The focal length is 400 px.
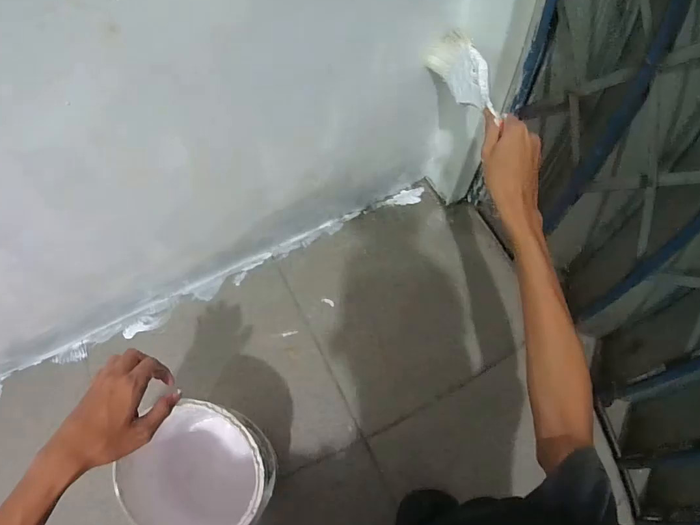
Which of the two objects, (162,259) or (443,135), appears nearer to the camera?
(162,259)

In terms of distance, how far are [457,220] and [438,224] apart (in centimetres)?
4.5

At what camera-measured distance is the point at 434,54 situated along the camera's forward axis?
0.500 m

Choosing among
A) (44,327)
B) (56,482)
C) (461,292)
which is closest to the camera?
(56,482)

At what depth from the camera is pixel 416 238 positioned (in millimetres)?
735

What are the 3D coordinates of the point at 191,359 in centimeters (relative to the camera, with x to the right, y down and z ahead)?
(-26.0, 16.3, 61.7)

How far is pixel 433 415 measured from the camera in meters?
0.602

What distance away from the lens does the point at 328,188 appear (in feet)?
2.185

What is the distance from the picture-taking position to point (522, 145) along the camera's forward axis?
38.3cm

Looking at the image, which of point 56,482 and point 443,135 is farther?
point 443,135

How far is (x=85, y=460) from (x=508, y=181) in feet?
1.512

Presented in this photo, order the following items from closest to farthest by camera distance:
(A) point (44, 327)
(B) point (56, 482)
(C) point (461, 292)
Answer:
(B) point (56, 482)
(A) point (44, 327)
(C) point (461, 292)

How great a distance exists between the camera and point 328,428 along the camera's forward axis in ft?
1.923

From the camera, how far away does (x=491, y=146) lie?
1.328ft

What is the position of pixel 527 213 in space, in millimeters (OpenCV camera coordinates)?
(183, -49, 379)

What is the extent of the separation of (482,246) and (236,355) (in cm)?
48.6

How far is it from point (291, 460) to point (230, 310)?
0.275 meters

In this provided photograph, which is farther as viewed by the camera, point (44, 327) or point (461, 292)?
point (461, 292)

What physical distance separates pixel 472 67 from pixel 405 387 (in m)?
0.477

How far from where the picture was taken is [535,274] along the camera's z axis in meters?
0.367

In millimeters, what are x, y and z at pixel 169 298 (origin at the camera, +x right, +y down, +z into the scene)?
(-323, 66, 668)

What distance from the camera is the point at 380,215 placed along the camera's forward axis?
76.1 cm

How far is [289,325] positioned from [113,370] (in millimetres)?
359
